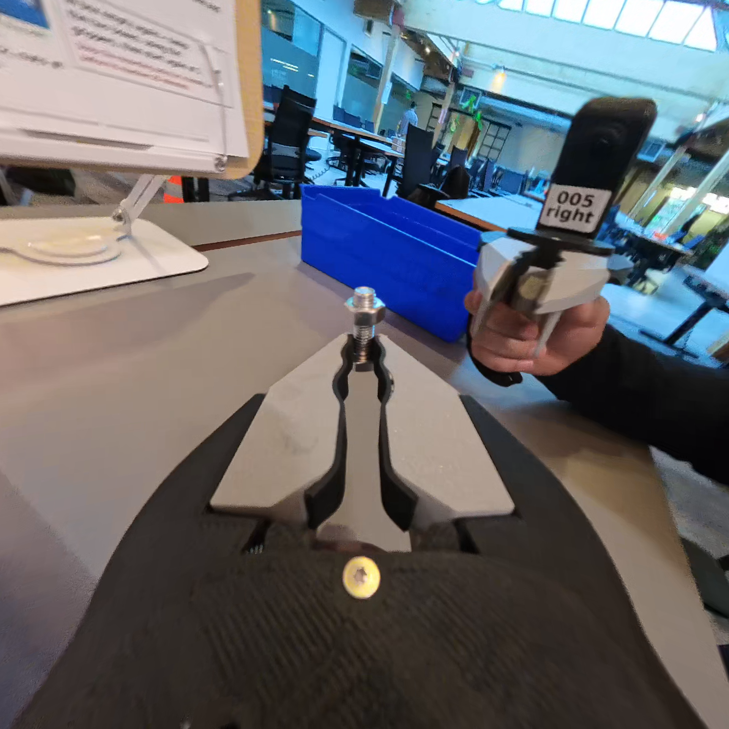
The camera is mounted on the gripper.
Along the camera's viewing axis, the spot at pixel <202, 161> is 279 millimetres out.
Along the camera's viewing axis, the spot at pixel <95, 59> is 212 millimetres out.
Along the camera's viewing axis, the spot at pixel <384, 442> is 79 millimetres out.
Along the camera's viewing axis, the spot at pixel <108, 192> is 2421 millimetres out.
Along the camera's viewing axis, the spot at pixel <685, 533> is 1290 millimetres out.
